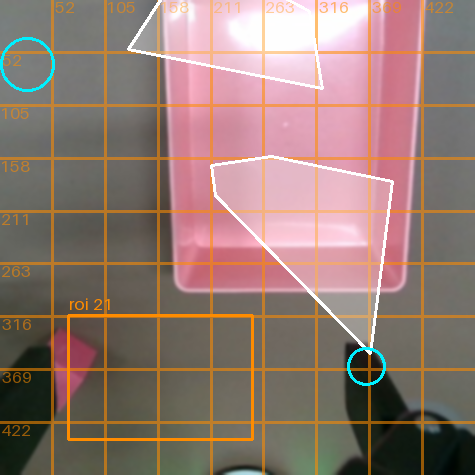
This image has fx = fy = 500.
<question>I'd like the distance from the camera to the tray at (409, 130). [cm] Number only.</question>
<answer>48.0</answer>
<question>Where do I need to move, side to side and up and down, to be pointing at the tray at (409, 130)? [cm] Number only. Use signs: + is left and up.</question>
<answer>(-18.6, +6.1)</answer>
